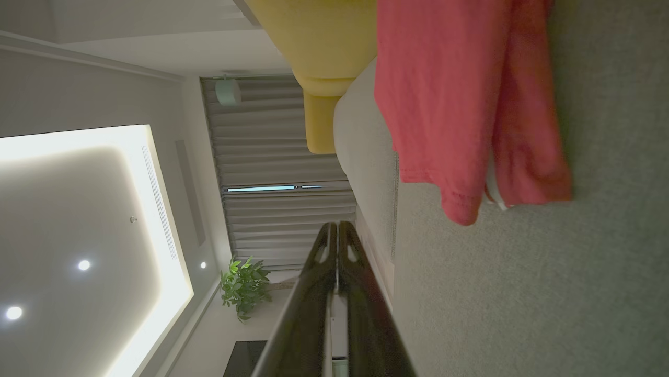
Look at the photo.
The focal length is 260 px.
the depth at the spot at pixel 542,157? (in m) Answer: Around 0.12 metres.
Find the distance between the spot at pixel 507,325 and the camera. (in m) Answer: Around 0.16 metres.
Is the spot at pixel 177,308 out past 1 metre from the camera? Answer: Yes.
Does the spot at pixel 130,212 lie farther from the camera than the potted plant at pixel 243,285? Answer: No.
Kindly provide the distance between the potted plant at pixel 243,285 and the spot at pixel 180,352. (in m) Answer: Around 0.96 metres.
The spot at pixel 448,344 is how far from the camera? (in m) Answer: Around 0.23 metres.
